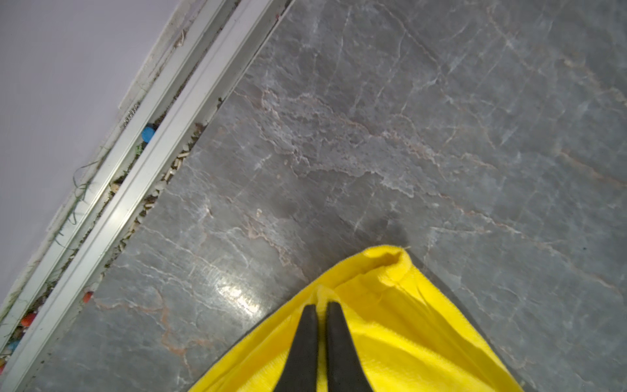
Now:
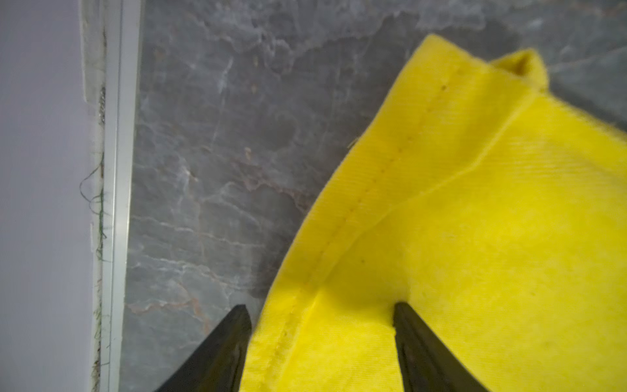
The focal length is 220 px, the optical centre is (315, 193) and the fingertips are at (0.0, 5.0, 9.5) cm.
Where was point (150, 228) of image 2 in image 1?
[153, 240]
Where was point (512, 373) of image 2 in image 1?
out of view
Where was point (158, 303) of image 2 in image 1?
[128, 304]
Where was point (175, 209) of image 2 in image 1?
[184, 232]
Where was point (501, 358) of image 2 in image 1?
out of view
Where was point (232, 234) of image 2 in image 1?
[223, 264]
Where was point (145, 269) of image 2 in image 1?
[130, 271]
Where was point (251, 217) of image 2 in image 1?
[243, 256]
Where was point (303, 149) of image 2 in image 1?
[297, 224]
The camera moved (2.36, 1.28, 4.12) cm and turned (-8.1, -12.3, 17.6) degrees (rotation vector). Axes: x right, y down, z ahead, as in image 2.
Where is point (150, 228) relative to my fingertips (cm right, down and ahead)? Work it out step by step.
Same point in image 1: (153, 240)
Lens distortion: small
With the camera's turn undone = (153, 240) rotated by (8.1, 12.3, -17.6) degrees = (233, 239)
Disparity in x = 233 - 150 = 83 px
Pixels from centre = 233 - 315 = -82 px
Depth = (focal length * move right - pixels from centre * move ahead) / disparity = (220 * 2.36 - (-82) * 4.12) / 83 = (519.2 - (-337.84)) / 83 = 857.04 / 83 = 10.3 cm
Right of the camera ≈ -7.8 cm
Down from the camera ≈ 1.5 cm
From the fingertips = (right, down, depth) - fingertips = (-7.8, 1.5, 10.3) - (0.0, 5.0, 9.5) = (-7.8, -3.5, 0.8) cm
Between the fingers? no
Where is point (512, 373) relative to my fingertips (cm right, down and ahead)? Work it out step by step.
Same point in image 1: out of view, so can't triangulate
Estimated depth ≈ 9.5 cm
Right of the camera ≈ 8.5 cm
Down from the camera ≈ 7.3 cm
From the fingertips = (right, down, depth) - fingertips = (8.5, 7.3, 9.5) - (0.0, 5.0, 9.5) = (8.5, 2.3, 0.0) cm
Between the fingers? no
